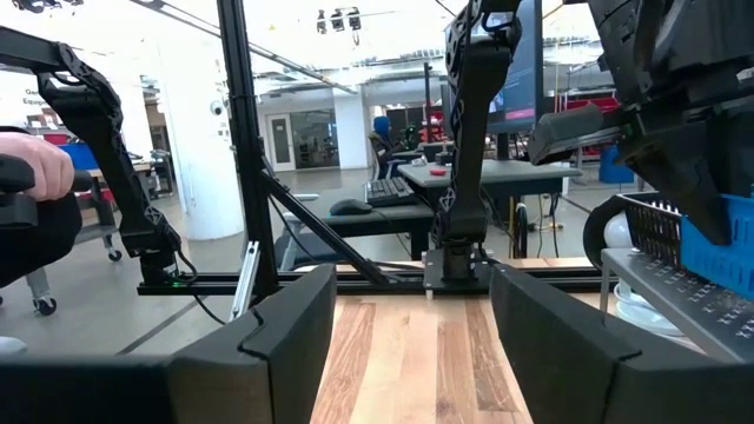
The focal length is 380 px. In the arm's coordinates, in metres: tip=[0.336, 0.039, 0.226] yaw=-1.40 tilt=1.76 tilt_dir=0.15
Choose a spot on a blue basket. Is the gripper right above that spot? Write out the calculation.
Blue basket: at (721, 264)
Spot straight below the gripper: below the image
Error right in the image ≈ 0.196 m
Error up in the image ≈ 0.118 m
Image right, in the arm's axes = (cos(yaw), sin(yaw)) = (cos(-1.40), sin(-1.40)) = (0.170, -0.985)
Image up, in the arm's axes = (-sin(yaw), cos(yaw)) = (0.985, 0.170)
Move = error right · image right + error up · image up = 0.196 · (0.170, -0.985) + 0.118 · (0.985, 0.170) = (0.150, -0.173) m
Goal = tip + move = (0.336, 0.039) + (0.150, -0.173) = (0.486, -0.134) m
Distance to move = √(0.150² + (-0.173)²) = 0.229 m
Lined up (within 0.02 m)? 0.229 ≥ 0.02, so no
